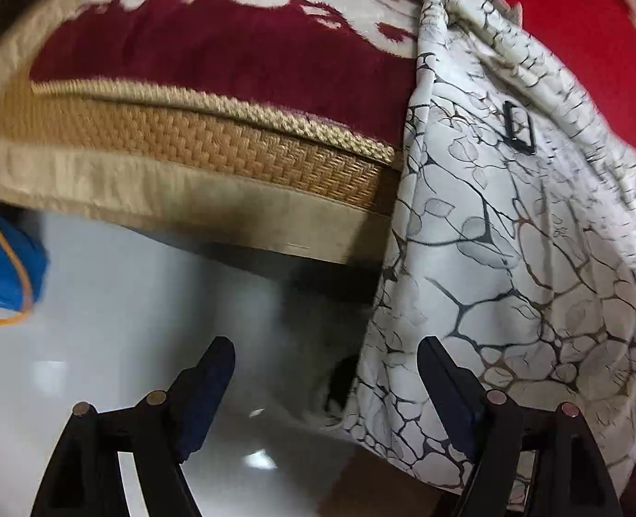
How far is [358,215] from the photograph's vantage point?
0.685 feet

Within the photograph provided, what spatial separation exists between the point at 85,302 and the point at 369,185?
263 millimetres

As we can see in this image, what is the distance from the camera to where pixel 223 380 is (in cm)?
9.1

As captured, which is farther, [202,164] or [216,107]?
[202,164]

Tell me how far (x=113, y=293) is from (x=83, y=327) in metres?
0.045

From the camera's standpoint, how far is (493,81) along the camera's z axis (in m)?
0.181

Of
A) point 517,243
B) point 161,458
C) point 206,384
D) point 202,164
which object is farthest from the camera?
point 202,164

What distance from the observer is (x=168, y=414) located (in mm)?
63

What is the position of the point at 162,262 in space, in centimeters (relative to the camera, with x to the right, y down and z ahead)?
(-14.1, 0.3, 23.0)

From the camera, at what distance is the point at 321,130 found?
0.164m

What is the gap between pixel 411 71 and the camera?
0.168 metres

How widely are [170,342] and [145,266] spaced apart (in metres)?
0.073

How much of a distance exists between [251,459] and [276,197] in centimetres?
22.3

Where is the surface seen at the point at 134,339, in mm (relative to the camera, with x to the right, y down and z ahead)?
(-161, 69, 202)

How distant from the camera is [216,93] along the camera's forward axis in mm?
151

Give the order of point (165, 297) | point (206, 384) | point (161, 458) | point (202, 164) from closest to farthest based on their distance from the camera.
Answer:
point (161, 458) < point (206, 384) < point (202, 164) < point (165, 297)

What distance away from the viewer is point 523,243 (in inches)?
5.79

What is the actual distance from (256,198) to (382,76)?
0.411 ft

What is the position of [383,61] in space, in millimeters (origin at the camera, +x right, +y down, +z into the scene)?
(46, -142, 164)

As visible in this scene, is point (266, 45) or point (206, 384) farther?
point (266, 45)

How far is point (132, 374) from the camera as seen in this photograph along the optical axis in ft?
0.628

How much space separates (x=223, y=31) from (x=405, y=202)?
17.4 centimetres

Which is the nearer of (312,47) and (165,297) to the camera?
(312,47)
